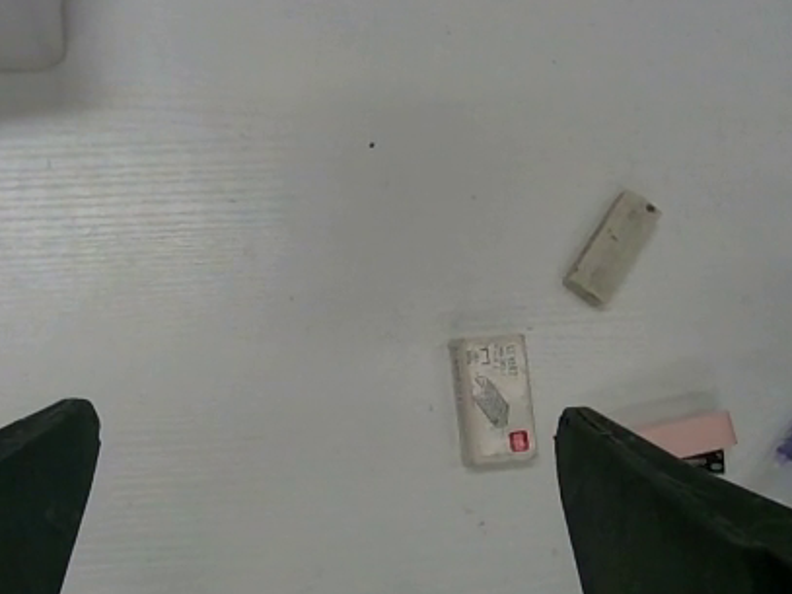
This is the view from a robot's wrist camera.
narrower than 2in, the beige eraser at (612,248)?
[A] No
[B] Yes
[B] Yes

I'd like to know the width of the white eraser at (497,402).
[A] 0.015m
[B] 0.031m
[B] 0.031m

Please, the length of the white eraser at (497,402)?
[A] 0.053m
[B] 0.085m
[A] 0.053m

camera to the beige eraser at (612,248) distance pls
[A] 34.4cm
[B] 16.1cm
[A] 34.4cm

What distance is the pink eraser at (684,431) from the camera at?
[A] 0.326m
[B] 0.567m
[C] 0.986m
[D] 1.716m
[A] 0.326m

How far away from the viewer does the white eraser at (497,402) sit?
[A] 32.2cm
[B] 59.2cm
[A] 32.2cm

